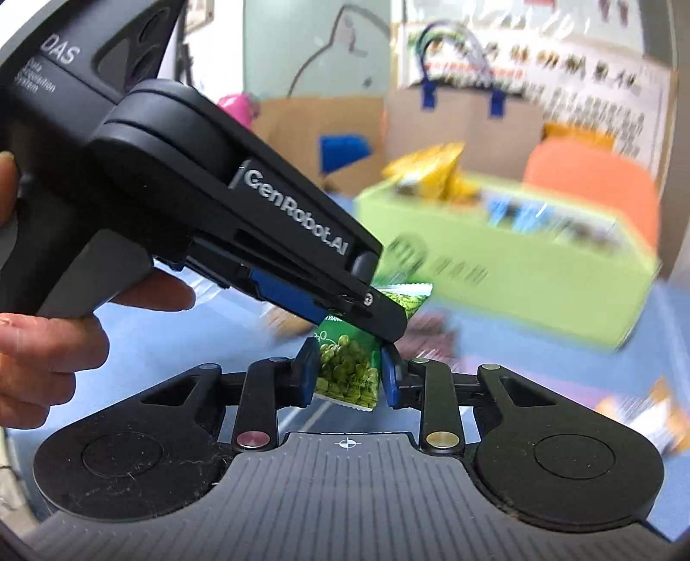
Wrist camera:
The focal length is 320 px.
**How far into the scene is the light green box at [518, 294], counting from the camera? A rough figure will do.**
25 cm

**Less than 8 cm from the camera: is that where the point at [626, 293] is?**
No

**How far does the point at [387, 20] lie from the point of view of this shot? A rough figure will do.**
90 cm

**Which object lies further away from the lens, the point at [342, 149] or the point at [199, 20]?**
The point at [199, 20]

**Please report the distance between the lens and the point at [450, 316]. A rough figure will do.**
28 cm

**hey which is further back, the point at [477, 337] or the point at [525, 369]**
The point at [477, 337]

**Can you estimate how far the point at [525, 369] is from the light green box at [518, 294]? A rough figure will do.**
7 cm

**Distance, the point at [626, 293] to the point at [477, 337]? A rough figure will do.**
14 cm

